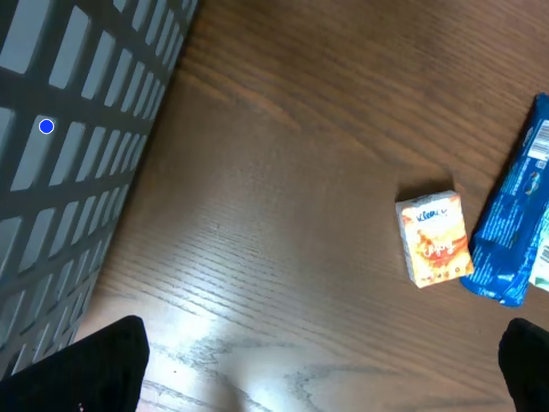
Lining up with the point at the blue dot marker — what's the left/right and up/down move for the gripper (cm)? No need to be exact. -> left 10 / up 4
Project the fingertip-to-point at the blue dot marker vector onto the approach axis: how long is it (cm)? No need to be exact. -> 6
